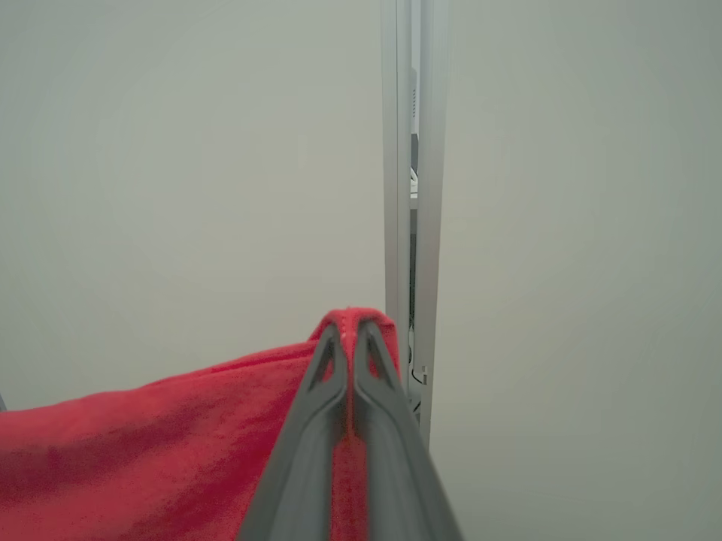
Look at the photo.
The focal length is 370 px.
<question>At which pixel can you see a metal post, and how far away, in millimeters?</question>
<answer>x=430, y=188, 503 mm</answer>
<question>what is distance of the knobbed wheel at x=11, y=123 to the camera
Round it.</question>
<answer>I'd need a view that shows the knobbed wheel, and this one doesn't.</answer>
